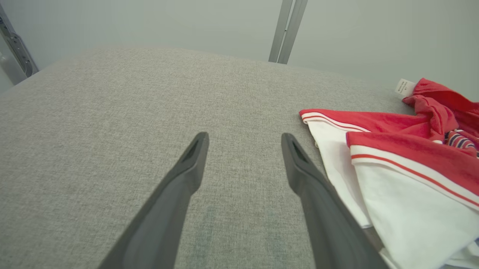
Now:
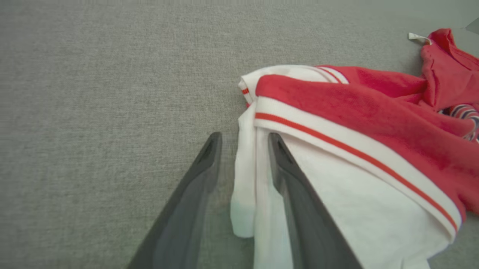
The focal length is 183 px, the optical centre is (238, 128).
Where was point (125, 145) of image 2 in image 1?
[211, 112]
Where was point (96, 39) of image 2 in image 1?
[198, 74]
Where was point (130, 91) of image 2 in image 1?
[214, 94]
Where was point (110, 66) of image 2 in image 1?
[205, 84]
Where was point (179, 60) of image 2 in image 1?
[238, 86]
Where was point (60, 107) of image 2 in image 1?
[182, 95]
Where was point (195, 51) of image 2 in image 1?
[246, 84]
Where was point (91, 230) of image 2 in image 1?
[192, 137]
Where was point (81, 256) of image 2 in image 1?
[186, 145]
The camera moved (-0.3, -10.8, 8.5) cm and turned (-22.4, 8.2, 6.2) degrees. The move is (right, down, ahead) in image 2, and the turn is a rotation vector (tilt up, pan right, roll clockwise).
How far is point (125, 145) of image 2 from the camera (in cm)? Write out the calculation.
Match in image 1: (211, 112)
Lens distortion: small
Without the rotation = (211, 112) rotated by (22.4, -8.2, -6.2) degrees = (172, 36)
Parallax in y = 36 - 145 = -109 px
Pixels from centre = 36 - 128 = -92 px
Depth = (focal length · move down - pixels from centre · move ahead) / parallax = (183 · (-10.8) - (-92) · 8.5) / (-109) = (-1976.4 - (-782)) / (-109) = -1194.4 / (-109) = 11.0 cm
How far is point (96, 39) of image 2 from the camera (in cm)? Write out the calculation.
Match in image 1: (198, 74)
Lens distortion: small
Without the rotation = (198, 74) rotated by (22.4, -8.2, -6.2) degrees = (144, -17)
Parallax in y = -17 - 39 = -56 px
Pixels from centre = -17 - 128 = -145 px
Depth = (focal length · move down - pixels from centre · move ahead) / parallax = (183 · (-10.8) - (-145) · 8.5) / (-56) = (-1976.4 - (-1232.5)) / (-56) = -743.9 / (-56) = 13.3 cm
